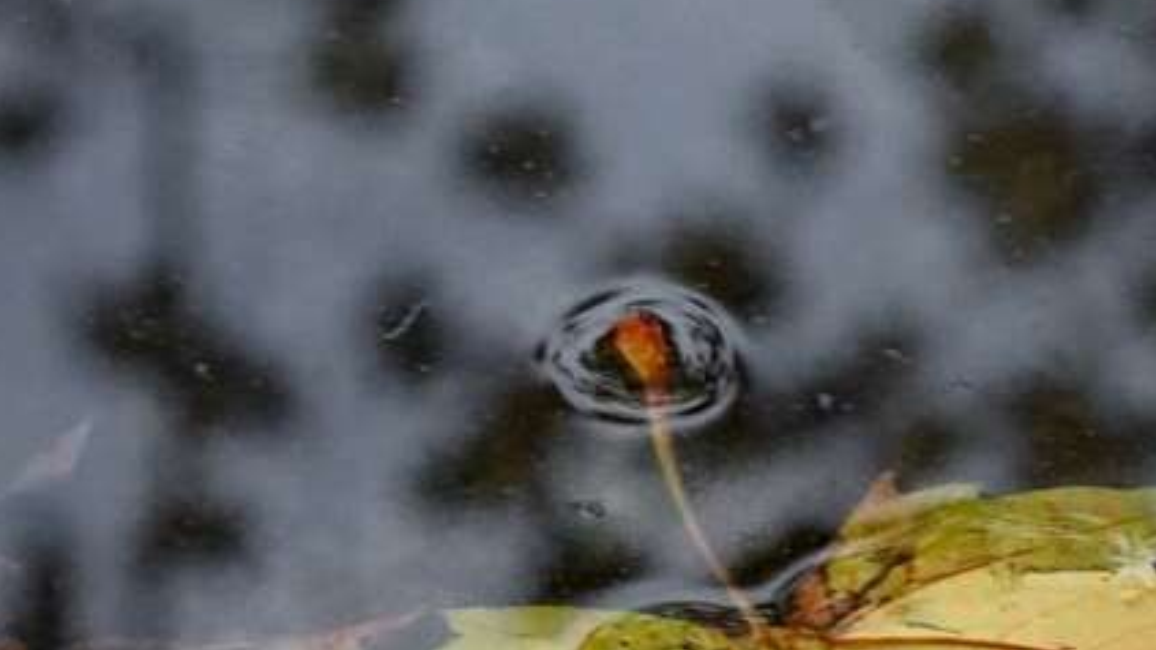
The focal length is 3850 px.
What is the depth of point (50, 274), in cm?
54.7
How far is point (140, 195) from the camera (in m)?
0.553
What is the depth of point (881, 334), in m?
0.545
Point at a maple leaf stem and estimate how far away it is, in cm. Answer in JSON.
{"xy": [692, 520], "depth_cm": 52.9}
